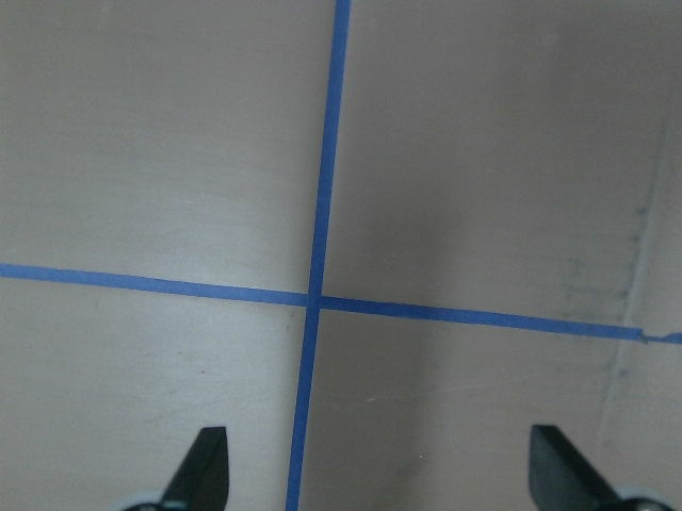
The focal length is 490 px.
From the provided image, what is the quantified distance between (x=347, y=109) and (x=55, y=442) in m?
0.344

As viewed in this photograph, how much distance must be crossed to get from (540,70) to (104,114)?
30.6cm

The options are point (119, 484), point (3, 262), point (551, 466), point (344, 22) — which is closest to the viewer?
point (551, 466)

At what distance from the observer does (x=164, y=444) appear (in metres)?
0.390

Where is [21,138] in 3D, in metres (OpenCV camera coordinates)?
(-0.229, -0.082, 0.347)

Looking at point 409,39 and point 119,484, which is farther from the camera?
point 119,484

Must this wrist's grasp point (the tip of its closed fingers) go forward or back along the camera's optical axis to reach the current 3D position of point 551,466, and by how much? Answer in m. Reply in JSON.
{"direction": "back", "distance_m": 0.030}

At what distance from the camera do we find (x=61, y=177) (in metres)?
0.352

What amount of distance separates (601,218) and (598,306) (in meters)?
0.067

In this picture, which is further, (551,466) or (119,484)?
(119,484)

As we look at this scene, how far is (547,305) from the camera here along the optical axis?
37.5 cm

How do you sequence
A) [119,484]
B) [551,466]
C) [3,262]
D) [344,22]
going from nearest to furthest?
[551,466]
[344,22]
[3,262]
[119,484]

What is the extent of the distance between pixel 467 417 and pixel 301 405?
0.132 meters

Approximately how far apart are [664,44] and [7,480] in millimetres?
596

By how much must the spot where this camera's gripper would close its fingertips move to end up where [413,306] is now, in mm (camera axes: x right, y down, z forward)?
(40, -20, 213)

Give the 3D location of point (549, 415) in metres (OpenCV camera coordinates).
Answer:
(0.162, 0.128, 0.391)

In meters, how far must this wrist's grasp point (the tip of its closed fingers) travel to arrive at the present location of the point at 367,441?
0.249

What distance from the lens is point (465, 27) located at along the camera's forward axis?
1.108ft

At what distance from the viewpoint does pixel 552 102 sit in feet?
1.141

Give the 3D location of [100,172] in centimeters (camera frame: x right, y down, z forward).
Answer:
(-17.5, -5.9, 35.2)

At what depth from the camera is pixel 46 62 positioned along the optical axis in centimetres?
33.8

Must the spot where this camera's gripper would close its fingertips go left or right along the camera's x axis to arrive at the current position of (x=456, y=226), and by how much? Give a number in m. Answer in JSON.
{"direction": "right", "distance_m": 0.070}

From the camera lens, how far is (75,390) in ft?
1.249

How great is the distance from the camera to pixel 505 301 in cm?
37.4

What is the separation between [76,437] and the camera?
1.272 feet

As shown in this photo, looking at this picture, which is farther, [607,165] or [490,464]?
[490,464]

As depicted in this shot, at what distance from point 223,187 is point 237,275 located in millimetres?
65
